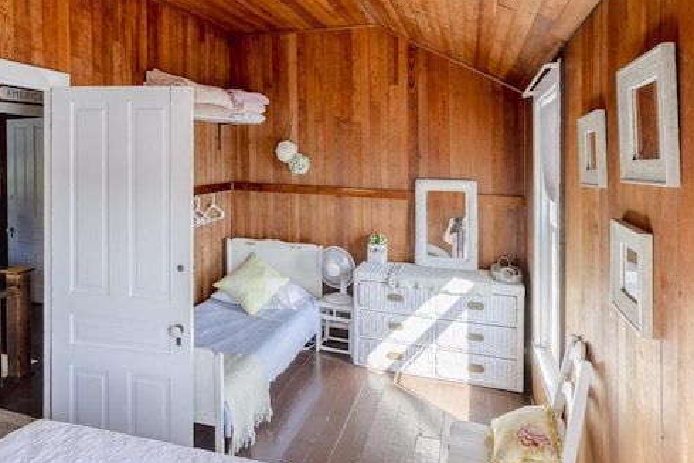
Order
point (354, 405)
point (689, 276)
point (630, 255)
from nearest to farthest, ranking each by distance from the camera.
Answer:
point (689, 276) → point (630, 255) → point (354, 405)

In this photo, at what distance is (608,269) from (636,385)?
44 centimetres

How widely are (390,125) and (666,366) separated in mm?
3403

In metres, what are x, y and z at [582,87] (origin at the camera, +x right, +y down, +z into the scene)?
(0.94, -0.57, 2.11)

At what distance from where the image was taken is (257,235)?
4809 mm

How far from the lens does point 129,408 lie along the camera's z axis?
2.71m

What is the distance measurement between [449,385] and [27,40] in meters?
3.46

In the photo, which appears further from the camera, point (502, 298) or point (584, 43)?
point (502, 298)

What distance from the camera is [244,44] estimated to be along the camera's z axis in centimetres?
466

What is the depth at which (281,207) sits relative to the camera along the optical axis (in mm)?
4719

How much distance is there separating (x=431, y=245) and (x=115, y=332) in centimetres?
256

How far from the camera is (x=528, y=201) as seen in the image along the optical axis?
12.7 ft

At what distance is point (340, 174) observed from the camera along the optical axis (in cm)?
454

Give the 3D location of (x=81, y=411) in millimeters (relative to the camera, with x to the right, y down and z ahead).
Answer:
(-1476, 999, 2768)

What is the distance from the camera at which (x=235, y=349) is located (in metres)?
3.33

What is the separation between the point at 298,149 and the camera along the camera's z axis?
4610 millimetres

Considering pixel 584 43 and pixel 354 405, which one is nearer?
pixel 584 43

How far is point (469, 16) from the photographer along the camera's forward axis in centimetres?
255

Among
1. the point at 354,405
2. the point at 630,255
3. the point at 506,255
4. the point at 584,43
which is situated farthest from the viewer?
the point at 506,255

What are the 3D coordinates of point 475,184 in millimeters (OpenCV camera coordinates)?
(1019, -371, 4175)

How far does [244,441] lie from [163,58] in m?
2.66

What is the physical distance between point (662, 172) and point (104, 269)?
8.36 ft
